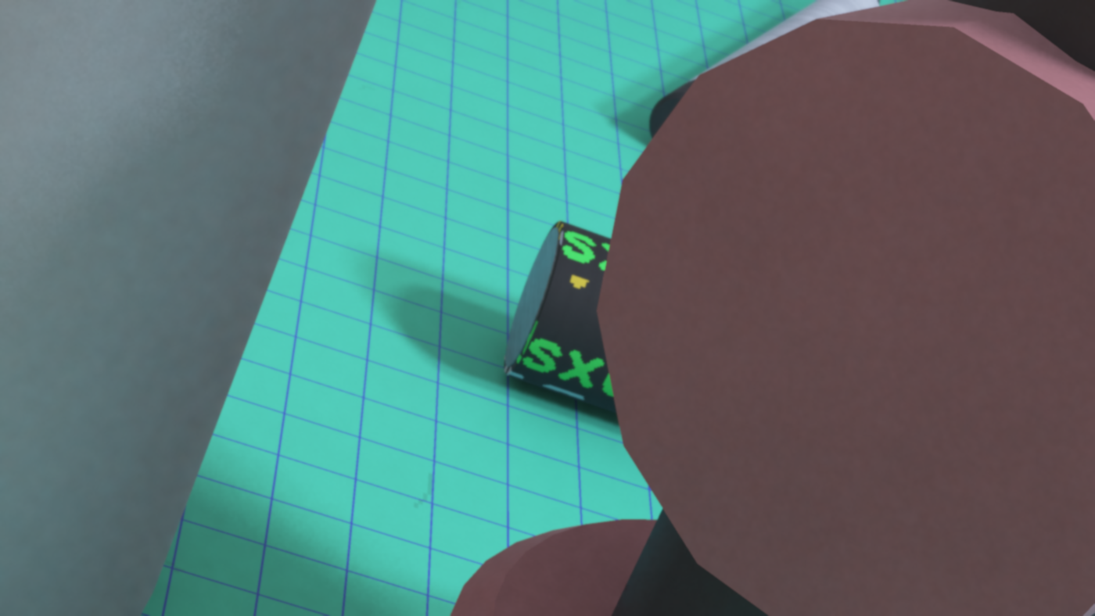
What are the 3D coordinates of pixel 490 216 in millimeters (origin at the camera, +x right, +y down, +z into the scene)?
(-10, -16, 467)

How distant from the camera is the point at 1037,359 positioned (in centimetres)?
23.7

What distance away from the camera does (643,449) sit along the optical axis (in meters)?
0.263

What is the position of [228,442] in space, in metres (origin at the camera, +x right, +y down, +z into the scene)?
(-0.045, 0.019, 0.371)

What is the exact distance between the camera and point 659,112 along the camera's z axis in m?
0.517

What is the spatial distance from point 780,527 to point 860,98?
0.142 feet

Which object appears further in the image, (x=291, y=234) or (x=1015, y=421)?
(x=291, y=234)

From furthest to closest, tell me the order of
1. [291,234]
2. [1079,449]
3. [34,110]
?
[291,234] → [34,110] → [1079,449]

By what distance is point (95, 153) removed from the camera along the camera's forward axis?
0.272 m

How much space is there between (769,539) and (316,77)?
7.3 cm

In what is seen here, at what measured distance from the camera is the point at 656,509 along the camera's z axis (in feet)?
1.313

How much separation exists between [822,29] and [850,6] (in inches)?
14.28

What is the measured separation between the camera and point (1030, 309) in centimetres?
23.6

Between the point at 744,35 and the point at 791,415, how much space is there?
355 millimetres

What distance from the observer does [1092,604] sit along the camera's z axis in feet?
0.782

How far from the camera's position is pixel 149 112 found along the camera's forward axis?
0.272 meters

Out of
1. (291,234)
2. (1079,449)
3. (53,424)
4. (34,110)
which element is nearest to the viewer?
(1079,449)

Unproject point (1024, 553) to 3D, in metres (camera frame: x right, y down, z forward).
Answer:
(0.044, 0.023, 0.241)

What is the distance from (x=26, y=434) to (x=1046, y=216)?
0.118 meters

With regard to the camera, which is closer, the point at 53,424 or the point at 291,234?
the point at 53,424

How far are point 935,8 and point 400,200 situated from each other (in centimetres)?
21.7

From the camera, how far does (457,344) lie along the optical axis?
42.2 centimetres
